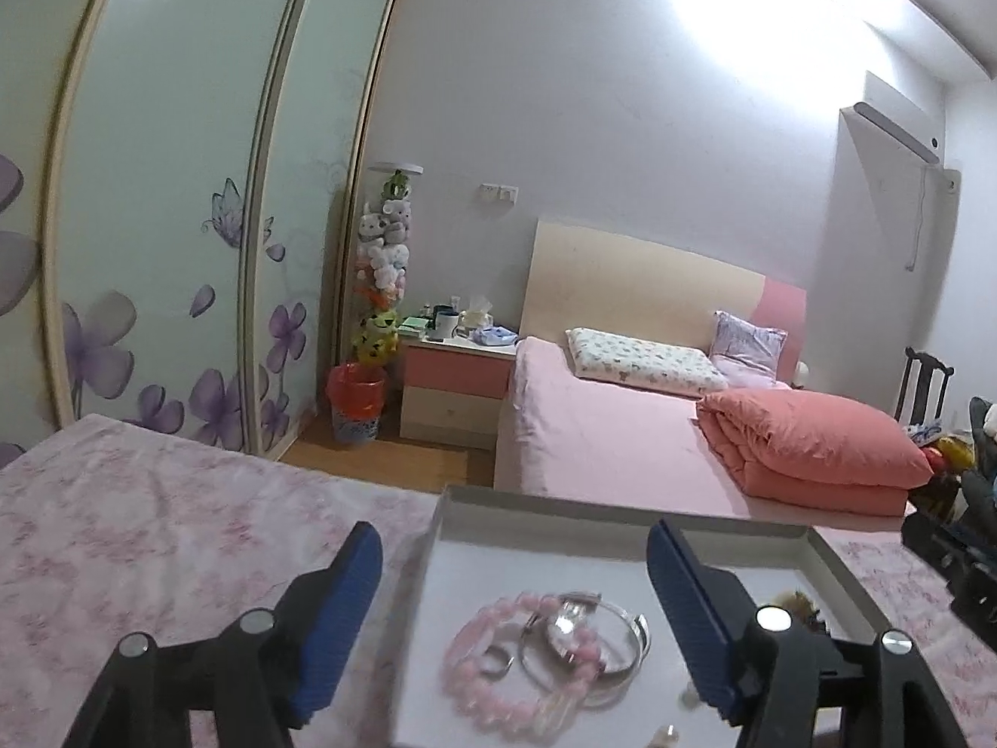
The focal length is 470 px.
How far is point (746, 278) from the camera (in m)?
2.02
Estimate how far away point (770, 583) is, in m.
0.31
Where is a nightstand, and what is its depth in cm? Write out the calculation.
Position in the image: (456, 382)
Edges: (444, 443), (461, 337)
Size in pixels = √((461 − 444)² + (443 − 337)²) = 107 px
Real size ≈ 46.0 cm
Depth = focal length × real size ÷ size in pixels = 470 × 46.0 ÷ 107 = 202.1 cm
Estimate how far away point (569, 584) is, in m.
0.29
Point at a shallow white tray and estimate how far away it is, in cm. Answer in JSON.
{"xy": [494, 546], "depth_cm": 31.8}
